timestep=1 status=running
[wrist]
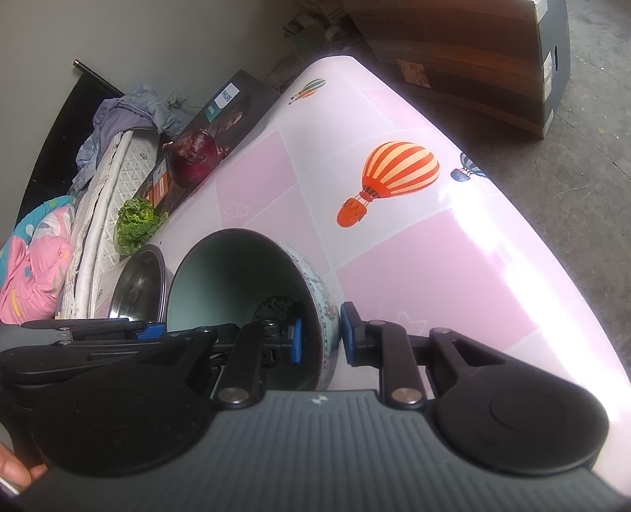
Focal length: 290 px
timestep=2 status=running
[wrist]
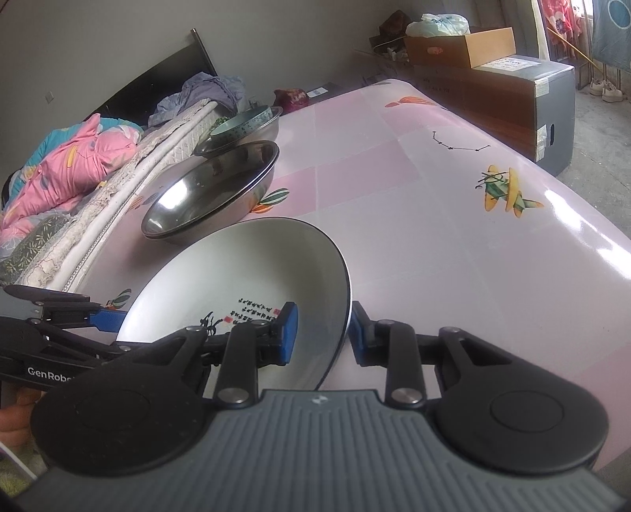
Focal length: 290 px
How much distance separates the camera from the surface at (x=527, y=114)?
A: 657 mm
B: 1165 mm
A
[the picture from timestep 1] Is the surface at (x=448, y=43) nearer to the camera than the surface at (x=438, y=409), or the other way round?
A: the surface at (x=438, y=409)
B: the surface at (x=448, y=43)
A
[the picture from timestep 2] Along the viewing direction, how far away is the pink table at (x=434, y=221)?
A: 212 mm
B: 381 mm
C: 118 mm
A
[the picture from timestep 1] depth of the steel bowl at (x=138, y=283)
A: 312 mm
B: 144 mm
A
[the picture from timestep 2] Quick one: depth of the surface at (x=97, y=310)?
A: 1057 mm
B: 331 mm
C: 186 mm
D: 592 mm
C
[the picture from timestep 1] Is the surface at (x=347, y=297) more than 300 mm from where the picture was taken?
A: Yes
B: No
B
